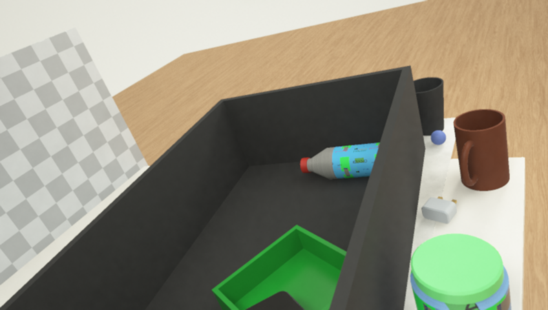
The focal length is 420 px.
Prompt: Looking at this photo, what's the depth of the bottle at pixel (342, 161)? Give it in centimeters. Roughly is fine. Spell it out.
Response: Seventy-six centimetres.

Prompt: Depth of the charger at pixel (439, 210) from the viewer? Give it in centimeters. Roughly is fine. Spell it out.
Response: Sixty-one centimetres.

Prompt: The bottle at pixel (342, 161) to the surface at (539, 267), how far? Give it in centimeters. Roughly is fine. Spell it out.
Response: Ninety-one centimetres.

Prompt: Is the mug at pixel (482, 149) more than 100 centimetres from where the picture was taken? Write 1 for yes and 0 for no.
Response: 0

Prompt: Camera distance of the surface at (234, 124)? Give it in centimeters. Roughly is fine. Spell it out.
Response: Ninety-two centimetres.

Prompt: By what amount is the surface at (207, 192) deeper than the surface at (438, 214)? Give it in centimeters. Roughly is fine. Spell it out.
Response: Twenty-one centimetres.

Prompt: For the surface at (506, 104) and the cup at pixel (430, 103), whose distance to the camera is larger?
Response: The surface at (506, 104).

